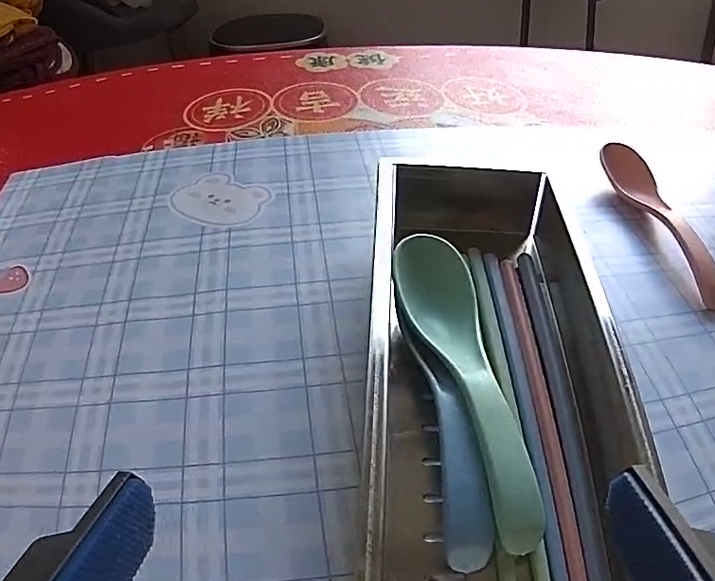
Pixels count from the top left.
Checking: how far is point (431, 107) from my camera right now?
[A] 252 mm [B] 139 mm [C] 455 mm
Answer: C
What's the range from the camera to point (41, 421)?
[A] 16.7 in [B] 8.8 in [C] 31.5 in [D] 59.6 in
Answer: B
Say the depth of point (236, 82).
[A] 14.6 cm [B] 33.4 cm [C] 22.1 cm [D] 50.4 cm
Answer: D
